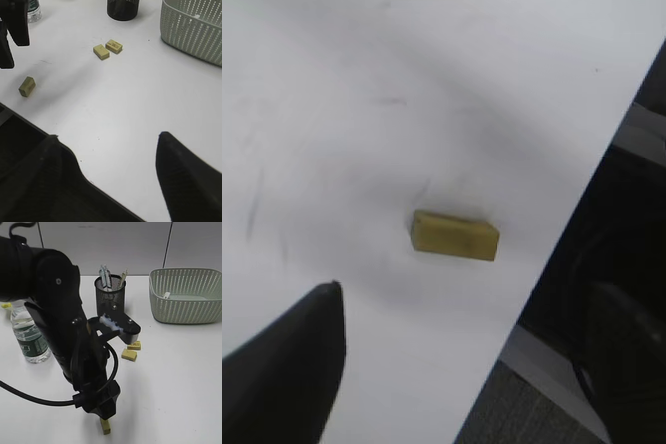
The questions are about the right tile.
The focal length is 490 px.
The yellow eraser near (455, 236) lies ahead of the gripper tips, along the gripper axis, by 0.067 meters.
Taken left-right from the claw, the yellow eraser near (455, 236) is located 0.003 meters left.
